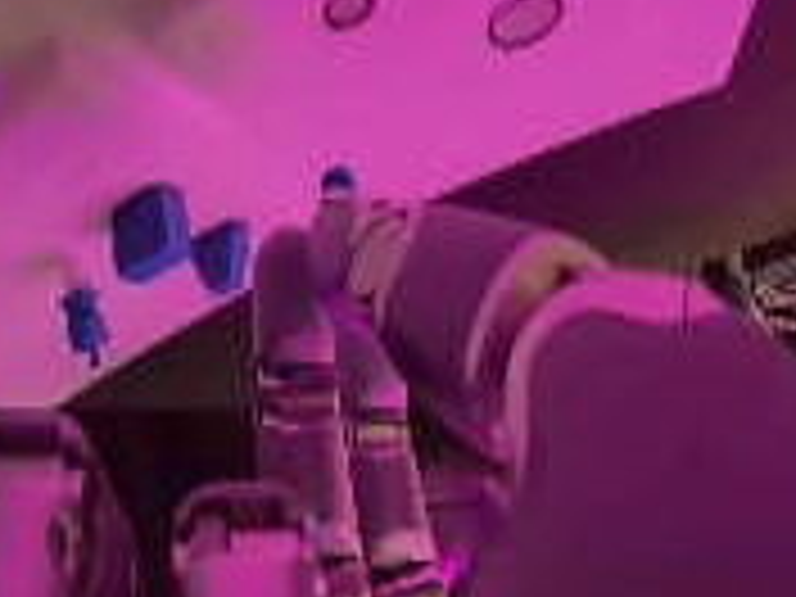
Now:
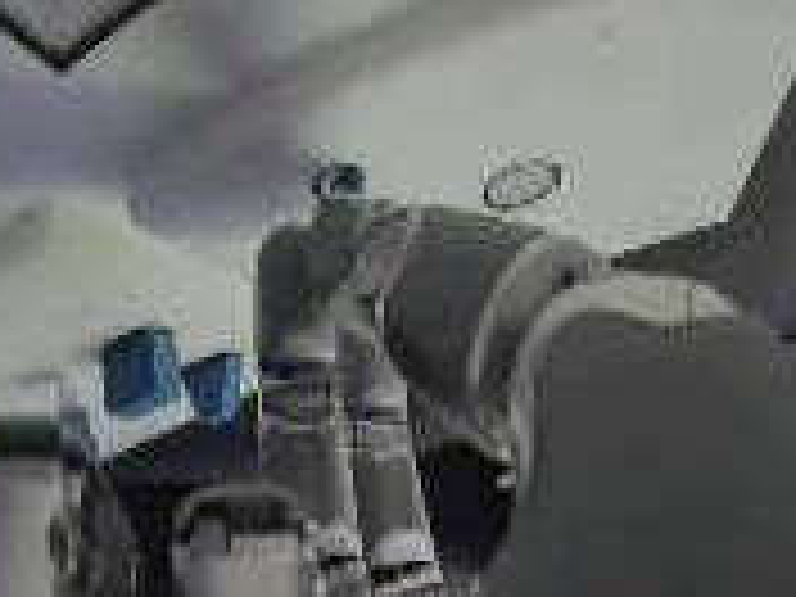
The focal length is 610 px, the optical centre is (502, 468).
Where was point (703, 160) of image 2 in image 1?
[700, 8]
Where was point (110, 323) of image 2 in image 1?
[122, 181]
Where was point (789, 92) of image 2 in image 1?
out of view
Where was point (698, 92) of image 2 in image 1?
out of view
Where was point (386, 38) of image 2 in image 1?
out of view
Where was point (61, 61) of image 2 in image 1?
out of view
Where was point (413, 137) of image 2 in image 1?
out of view
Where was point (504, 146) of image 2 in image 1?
out of view
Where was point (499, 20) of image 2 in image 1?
out of view
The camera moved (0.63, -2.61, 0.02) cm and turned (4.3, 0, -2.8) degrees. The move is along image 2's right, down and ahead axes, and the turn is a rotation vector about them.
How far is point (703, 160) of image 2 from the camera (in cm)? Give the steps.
In image 1: (700, 8)
Lens distortion: too large to triangulate
Depth ≈ 18.8 cm
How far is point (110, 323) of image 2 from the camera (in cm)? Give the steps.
In image 1: (122, 181)
Lens distortion: too large to triangulate
Depth ≈ 15.1 cm
